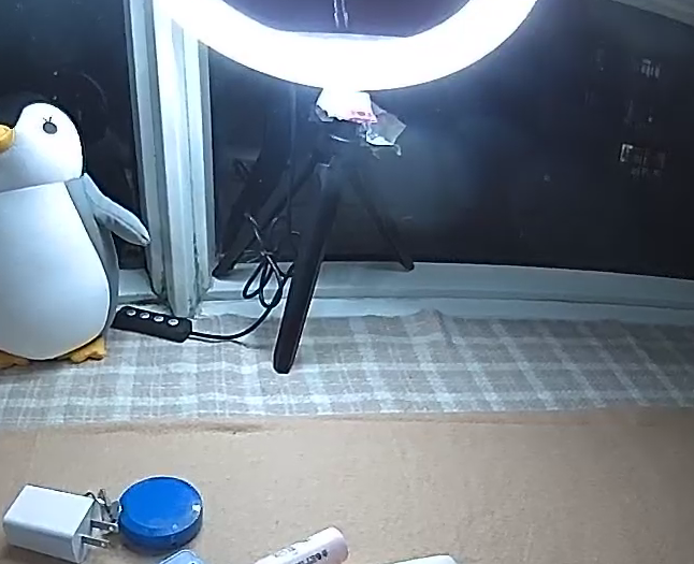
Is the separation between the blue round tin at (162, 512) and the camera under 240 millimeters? Nope
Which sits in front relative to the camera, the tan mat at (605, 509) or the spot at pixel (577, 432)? The tan mat at (605, 509), by the look of it.
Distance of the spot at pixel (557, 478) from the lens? Roughly 433 millimeters from the viewpoint.
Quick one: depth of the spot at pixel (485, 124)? Estimated at 617 millimeters.
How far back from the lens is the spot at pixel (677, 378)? I'd say 583 millimeters.
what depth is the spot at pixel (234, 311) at Its depth is about 587 millimeters.
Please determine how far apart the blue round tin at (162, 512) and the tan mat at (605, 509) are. 292 millimeters or so.
